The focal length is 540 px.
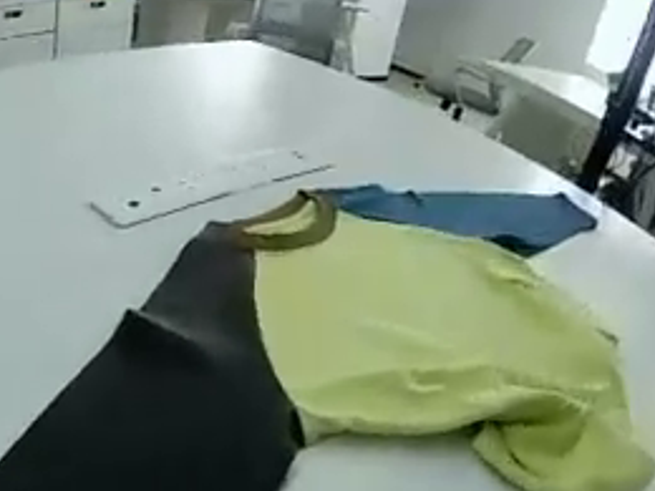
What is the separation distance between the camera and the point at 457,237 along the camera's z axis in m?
0.53

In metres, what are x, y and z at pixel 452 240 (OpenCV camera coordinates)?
(0.123, -0.008, 0.520)

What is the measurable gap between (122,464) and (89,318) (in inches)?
4.63

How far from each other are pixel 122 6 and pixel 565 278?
2.31m

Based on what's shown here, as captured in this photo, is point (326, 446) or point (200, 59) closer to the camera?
point (326, 446)

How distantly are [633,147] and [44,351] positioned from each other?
105.6cm

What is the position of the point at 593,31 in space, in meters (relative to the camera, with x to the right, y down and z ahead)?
(2.393, -2.050, 4.110)

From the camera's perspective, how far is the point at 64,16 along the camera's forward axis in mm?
1961

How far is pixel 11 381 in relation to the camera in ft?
0.84

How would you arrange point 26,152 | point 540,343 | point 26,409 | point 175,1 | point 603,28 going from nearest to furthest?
point 26,409 < point 540,343 < point 26,152 < point 175,1 < point 603,28

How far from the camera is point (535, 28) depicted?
4.41 metres

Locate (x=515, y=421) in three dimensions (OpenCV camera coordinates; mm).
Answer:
(121, 105, 308)

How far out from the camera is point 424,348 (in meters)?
0.36

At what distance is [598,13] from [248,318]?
4983 millimetres

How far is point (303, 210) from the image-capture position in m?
0.49

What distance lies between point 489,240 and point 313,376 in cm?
30.3

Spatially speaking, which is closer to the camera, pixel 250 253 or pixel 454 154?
pixel 250 253

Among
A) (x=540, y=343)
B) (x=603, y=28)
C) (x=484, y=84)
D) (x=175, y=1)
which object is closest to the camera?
(x=540, y=343)

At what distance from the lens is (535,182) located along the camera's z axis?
0.80 meters

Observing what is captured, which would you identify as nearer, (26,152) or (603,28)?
(26,152)

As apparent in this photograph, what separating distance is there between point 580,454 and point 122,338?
301 millimetres

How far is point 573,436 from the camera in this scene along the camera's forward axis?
302 mm

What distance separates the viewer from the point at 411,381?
0.31m
